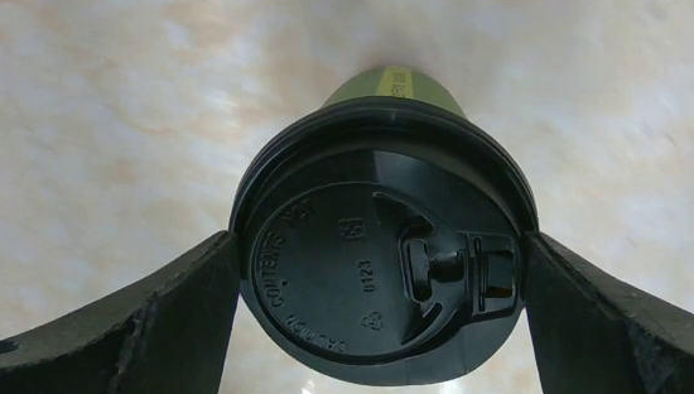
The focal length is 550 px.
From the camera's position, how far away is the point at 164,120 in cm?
27.1

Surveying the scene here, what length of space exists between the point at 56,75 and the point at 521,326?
27.1 cm

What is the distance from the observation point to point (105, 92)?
0.268 m

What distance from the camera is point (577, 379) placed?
0.344 ft

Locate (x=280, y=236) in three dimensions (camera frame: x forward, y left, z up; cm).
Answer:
(14.2, 1.7, -1.0)

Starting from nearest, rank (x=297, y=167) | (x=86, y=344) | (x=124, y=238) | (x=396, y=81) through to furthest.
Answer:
(x=86, y=344), (x=297, y=167), (x=396, y=81), (x=124, y=238)

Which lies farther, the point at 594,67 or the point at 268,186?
the point at 594,67

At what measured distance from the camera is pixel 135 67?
0.854 feet

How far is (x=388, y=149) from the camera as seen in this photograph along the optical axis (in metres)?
0.130

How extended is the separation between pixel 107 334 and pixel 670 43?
9.24 inches

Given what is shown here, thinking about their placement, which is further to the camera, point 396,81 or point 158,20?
point 158,20

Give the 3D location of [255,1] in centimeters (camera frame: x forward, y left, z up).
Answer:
(23.7, 4.0, 8.5)

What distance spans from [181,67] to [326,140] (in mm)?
145

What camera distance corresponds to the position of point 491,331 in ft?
0.489

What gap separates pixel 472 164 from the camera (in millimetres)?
138

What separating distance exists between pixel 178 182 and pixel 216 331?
0.563 ft

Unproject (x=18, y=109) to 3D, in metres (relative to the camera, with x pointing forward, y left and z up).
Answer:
(0.280, 0.164, 0.044)

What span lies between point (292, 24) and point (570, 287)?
6.93 inches

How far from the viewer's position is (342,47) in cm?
24.1

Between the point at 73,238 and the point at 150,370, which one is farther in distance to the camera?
the point at 73,238

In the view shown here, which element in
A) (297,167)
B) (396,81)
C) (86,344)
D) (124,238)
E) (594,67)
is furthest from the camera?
(124,238)

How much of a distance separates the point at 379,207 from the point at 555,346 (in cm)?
5.2

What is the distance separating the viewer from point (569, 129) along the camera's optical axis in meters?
0.242
